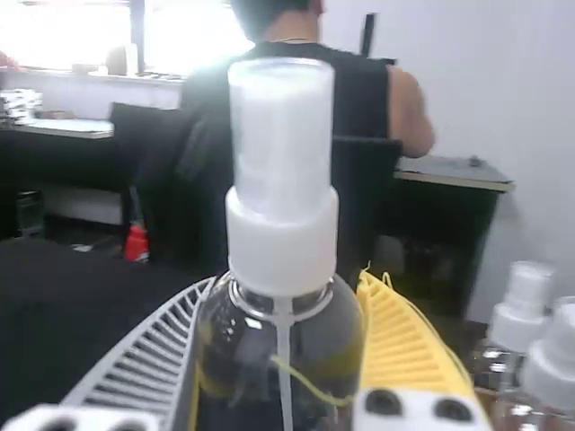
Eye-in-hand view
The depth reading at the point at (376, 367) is 9 cm.
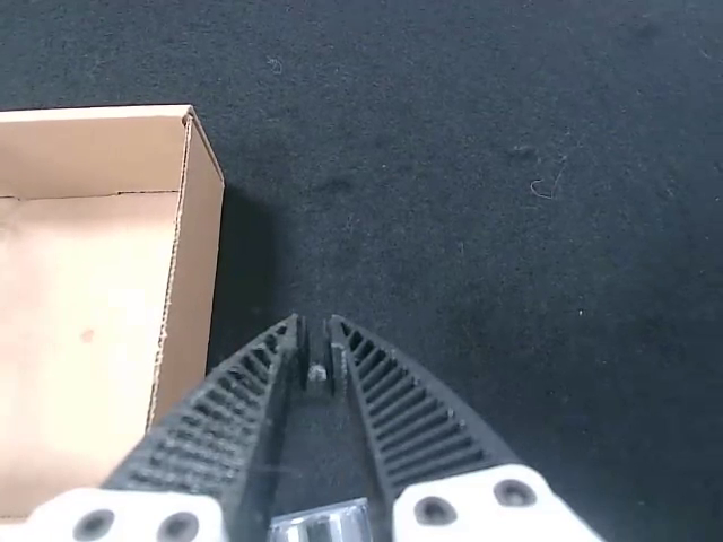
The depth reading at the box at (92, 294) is 22 cm.
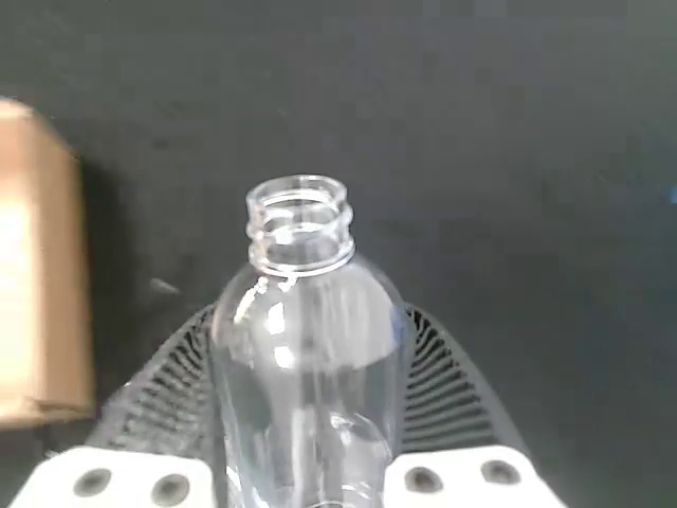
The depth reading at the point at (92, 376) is 26 cm.
